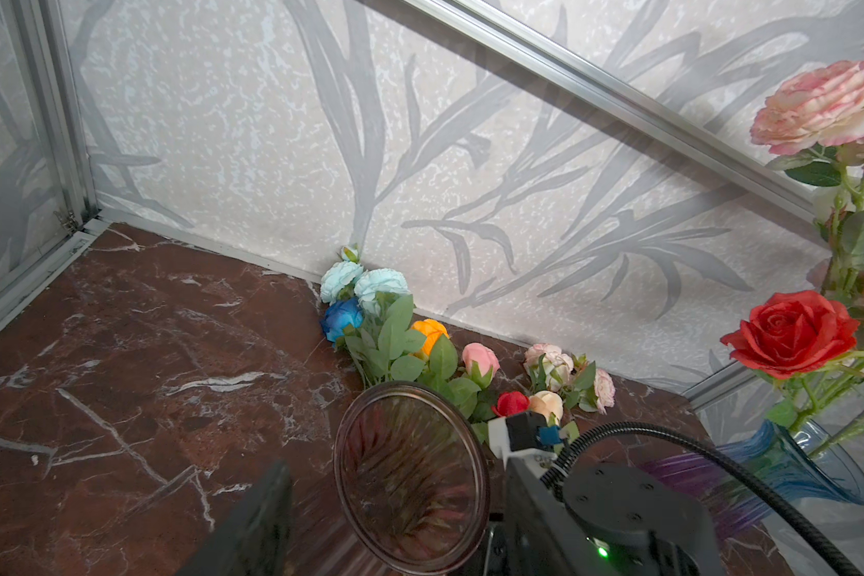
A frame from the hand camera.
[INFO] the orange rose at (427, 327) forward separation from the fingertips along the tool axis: 37 centimetres.
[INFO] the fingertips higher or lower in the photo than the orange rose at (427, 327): Lower.
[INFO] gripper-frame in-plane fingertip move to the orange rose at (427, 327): 5 centimetres to the right; 20 centimetres down.
